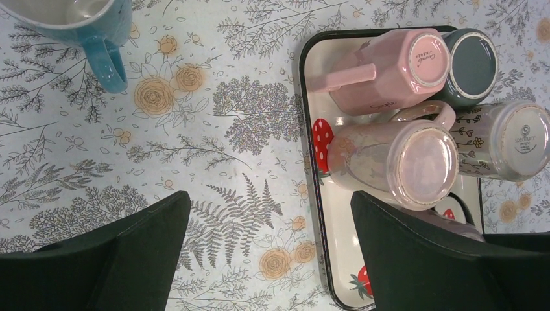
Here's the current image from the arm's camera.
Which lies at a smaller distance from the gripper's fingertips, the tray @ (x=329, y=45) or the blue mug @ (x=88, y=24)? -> The blue mug
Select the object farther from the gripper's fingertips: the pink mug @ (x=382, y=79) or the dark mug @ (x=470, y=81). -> The dark mug
